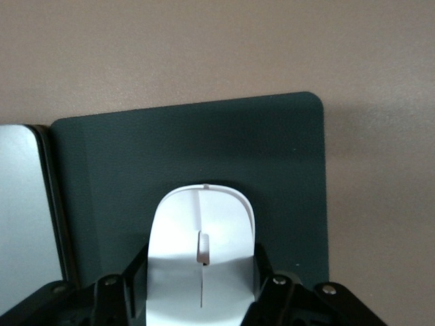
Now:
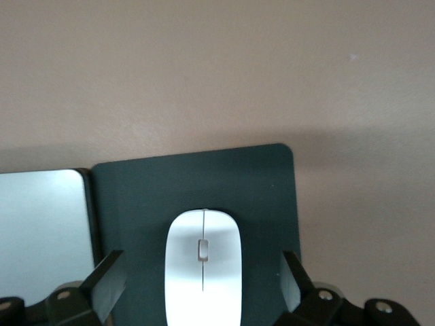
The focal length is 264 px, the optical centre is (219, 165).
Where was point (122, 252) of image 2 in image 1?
on the gripper
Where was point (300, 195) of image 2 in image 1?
[331, 165]
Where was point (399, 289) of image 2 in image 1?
out of view
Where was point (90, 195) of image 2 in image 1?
[49, 161]
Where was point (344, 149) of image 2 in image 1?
[394, 102]
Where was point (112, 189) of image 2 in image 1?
[80, 153]
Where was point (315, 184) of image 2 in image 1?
[352, 149]
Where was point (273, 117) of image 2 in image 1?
[299, 56]
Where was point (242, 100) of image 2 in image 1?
[257, 31]
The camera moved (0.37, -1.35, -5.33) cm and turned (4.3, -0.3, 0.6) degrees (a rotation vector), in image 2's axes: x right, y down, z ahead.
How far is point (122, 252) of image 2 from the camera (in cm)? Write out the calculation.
Same point in image 1: it moves with the camera, so can't triangulate
Depth by eye ≈ 14.9 cm
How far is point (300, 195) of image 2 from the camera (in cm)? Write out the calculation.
Same point in image 1: (331, 165)
Lens distortion: small
Corrected for the turn = (331, 165) rotated by (-4.3, 0.3, -0.6) degrees = (333, 184)
Shift in x = 333 − 300 = 33 px
Pixels from centre = 333 − 219 = 114 px
Depth = (focal length × move right − pixels from centre × move ahead) ÷ shift = (264 × 0.37 − 114 × (-5.33)) ÷ 33 = (97.68 − (-607.62)) ÷ 33 = 705.3 ÷ 33 = 21.4 cm
